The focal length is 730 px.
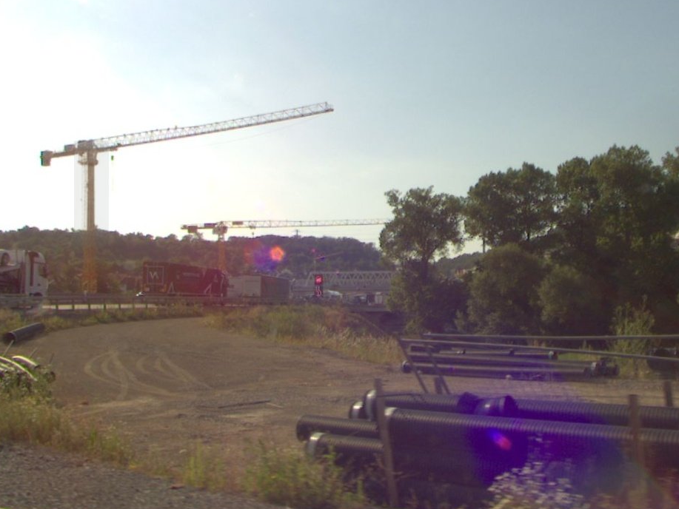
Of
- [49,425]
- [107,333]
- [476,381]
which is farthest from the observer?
[107,333]

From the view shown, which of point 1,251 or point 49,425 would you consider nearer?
point 49,425

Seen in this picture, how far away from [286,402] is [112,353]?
12.8 metres

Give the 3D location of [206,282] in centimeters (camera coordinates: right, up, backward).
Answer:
(-1440, -297, -7918)

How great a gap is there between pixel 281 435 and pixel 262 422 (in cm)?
181

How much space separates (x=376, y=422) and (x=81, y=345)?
2400cm

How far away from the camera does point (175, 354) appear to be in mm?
26422

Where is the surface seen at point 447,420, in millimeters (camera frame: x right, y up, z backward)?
(924, -1370, -6122)

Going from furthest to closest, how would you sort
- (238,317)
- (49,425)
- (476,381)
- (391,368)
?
1. (238,317)
2. (391,368)
3. (476,381)
4. (49,425)

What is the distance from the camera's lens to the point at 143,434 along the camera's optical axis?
11701 millimetres

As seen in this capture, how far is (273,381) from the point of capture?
20.7 metres

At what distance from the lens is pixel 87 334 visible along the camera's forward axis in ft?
113

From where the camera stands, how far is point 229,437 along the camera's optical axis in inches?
446

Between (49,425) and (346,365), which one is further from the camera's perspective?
(346,365)

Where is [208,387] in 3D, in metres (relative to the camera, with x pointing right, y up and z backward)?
(-3.46, -3.39, -19.23)

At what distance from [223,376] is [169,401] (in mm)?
5119

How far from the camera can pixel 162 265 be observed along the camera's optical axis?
70.2m

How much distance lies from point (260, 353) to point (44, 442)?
19083 mm

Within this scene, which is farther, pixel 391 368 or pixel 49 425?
pixel 391 368

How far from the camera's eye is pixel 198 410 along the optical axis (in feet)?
47.4

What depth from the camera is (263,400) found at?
15661 mm

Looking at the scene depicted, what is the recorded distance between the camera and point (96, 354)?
25.8 m

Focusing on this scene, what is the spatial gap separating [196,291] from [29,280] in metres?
27.6
